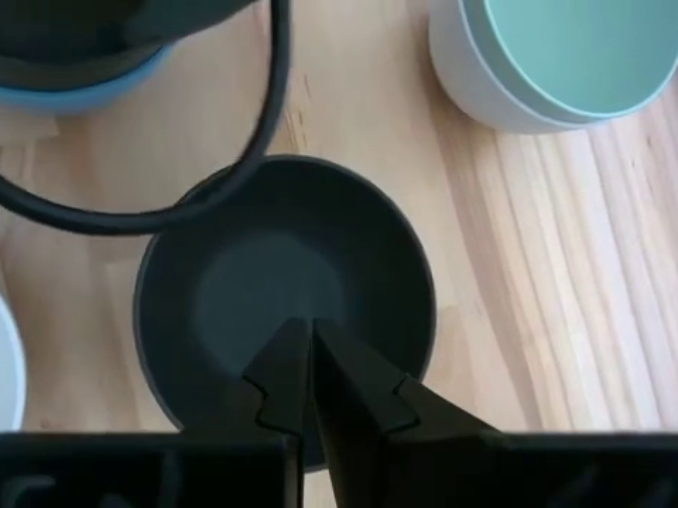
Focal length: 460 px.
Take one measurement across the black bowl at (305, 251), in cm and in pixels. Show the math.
True size ~ 14.6 cm
Edges: (134, 312), (422, 251)
Size in the image = sqrt((422 - 134)**2 + (312 - 251)**2) = 294 px
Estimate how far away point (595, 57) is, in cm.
30.7
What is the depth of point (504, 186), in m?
0.349
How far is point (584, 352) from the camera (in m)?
0.356
